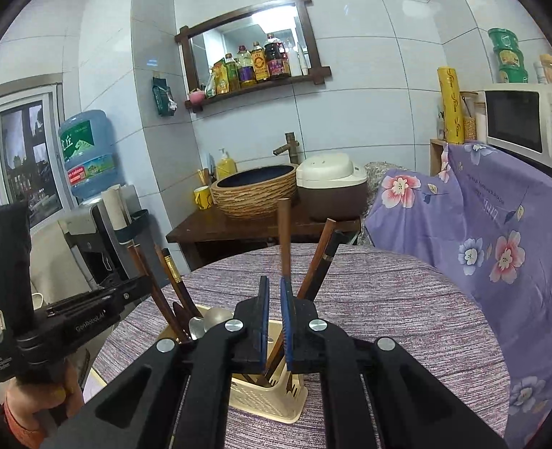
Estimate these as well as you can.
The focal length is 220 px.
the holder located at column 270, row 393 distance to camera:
137 millimeters
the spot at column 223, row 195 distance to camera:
802 millimeters
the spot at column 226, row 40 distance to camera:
872 millimeters
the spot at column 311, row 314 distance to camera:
90 millimeters
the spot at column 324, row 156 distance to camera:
766 millimeters
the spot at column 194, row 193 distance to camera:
1100 millimeters
